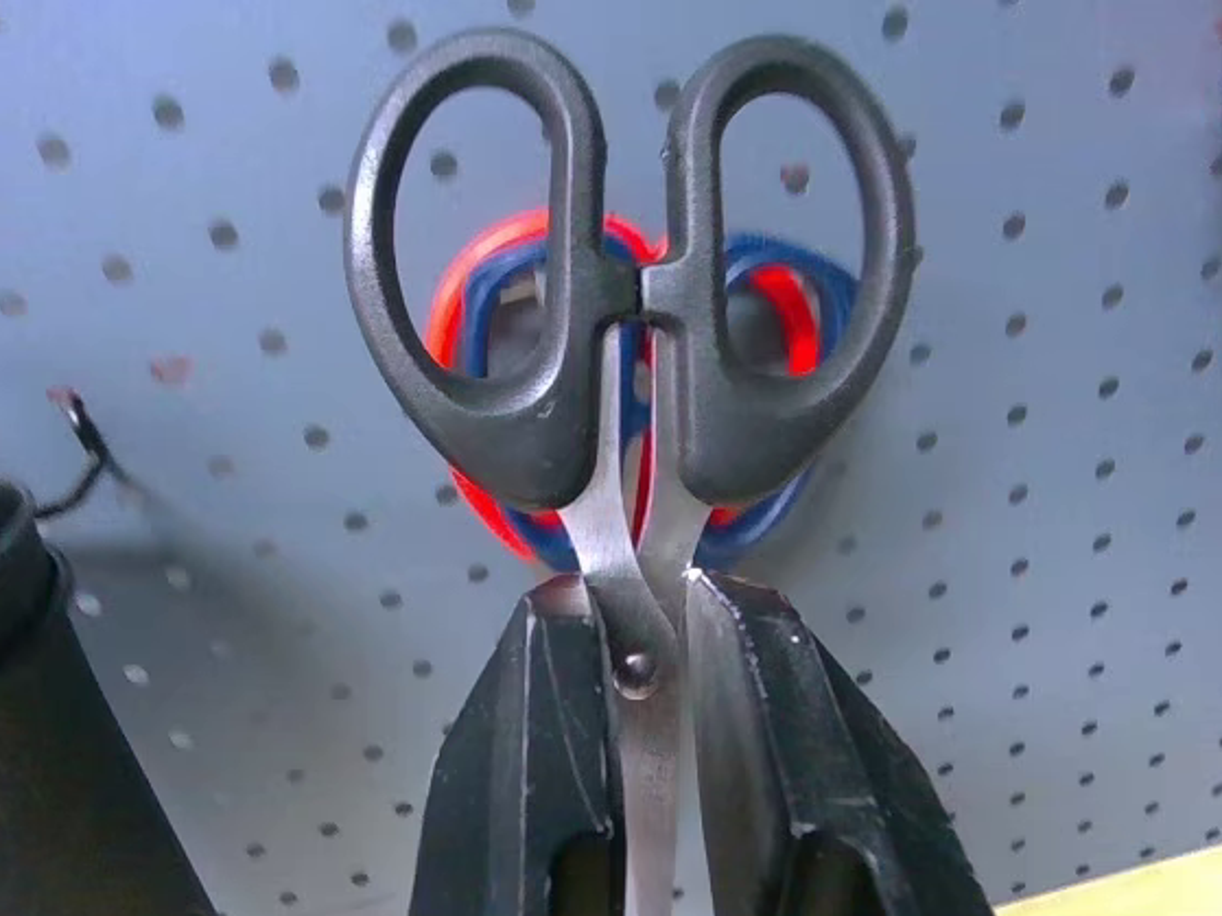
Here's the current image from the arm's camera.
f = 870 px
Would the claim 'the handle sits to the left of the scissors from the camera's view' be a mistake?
No.
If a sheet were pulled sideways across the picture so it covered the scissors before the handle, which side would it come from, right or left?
Right.
